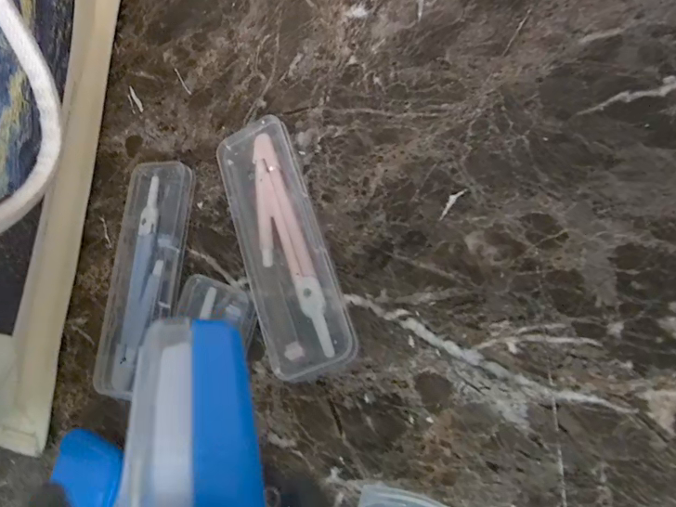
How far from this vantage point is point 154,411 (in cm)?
9.1

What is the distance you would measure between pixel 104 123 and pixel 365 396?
0.261 m

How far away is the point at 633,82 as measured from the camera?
0.319 metres

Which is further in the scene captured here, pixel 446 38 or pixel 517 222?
pixel 446 38

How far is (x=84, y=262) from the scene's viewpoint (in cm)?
41.4

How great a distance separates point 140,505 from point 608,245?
0.873ft

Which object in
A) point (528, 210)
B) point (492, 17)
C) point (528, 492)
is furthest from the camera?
point (492, 17)

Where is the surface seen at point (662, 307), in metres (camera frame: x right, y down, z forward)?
(0.123, 0.016, 0.297)

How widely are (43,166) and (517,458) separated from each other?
0.244m

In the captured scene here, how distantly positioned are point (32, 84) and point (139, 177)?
0.123 m

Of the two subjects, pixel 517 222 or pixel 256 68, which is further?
pixel 256 68

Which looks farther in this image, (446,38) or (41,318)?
(41,318)

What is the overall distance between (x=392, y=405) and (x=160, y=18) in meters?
0.301

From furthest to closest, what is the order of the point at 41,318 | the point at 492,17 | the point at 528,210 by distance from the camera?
1. the point at 41,318
2. the point at 492,17
3. the point at 528,210

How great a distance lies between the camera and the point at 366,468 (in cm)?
32.3

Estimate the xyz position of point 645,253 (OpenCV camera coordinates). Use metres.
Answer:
(0.121, -0.004, 0.303)

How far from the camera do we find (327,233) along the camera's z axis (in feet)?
1.163

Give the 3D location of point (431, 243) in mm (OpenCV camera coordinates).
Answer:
(42, -7, 334)

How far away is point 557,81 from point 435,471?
179mm

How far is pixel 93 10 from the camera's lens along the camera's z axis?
1.417 feet

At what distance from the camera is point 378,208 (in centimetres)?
34.7

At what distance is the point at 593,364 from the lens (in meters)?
0.300

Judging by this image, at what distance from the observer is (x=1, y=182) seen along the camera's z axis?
0.325 metres
